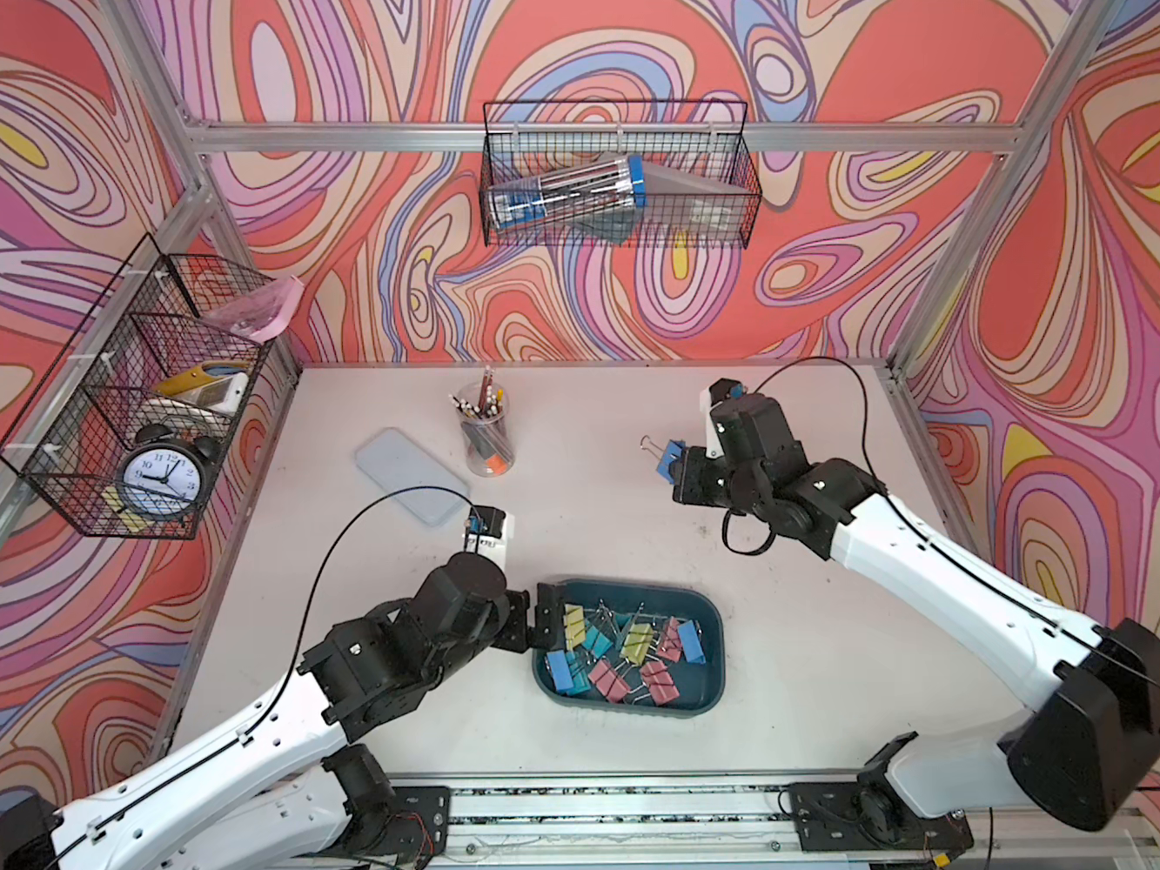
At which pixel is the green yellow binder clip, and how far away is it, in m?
(638, 639), 0.872 m
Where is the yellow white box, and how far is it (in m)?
(222, 386), 0.754 m
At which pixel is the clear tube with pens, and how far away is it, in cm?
(606, 188), 79.7 cm
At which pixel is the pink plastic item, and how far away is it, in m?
(261, 314), 0.786 m
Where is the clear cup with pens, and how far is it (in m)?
(481, 411), 0.945 m
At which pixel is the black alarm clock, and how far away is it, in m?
(164, 479), 0.688 m
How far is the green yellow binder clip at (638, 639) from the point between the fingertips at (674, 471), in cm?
24.2
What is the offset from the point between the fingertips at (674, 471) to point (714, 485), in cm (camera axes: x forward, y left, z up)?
-12.9, -2.1, -0.6
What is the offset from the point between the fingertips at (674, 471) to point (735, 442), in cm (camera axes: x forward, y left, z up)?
-20.1, -2.5, 4.2
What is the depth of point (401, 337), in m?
1.209
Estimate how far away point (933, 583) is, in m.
0.487
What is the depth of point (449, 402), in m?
0.947
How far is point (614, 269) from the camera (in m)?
1.112
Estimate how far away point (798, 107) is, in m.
0.914
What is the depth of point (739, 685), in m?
0.861
